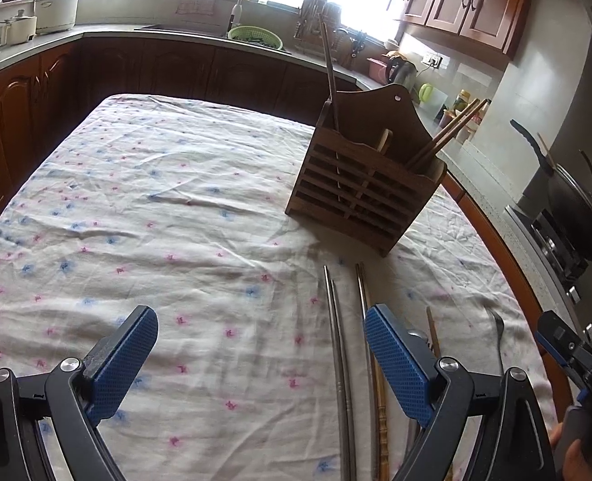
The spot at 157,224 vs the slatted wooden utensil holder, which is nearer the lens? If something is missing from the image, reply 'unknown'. Of the spot at 157,224 and the slatted wooden utensil holder, the shallower in depth is the spot at 157,224.
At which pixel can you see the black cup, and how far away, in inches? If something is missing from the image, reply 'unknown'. unknown
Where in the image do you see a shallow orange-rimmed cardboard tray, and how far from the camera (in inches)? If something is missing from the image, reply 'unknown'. unknown
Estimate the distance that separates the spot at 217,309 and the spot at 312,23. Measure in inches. The distance of the spot at 217,309 from the spot at 312,23 is about 67.5 in.
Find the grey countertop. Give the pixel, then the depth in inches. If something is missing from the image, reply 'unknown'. 59,38, 24.9 in
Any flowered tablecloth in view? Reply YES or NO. YES
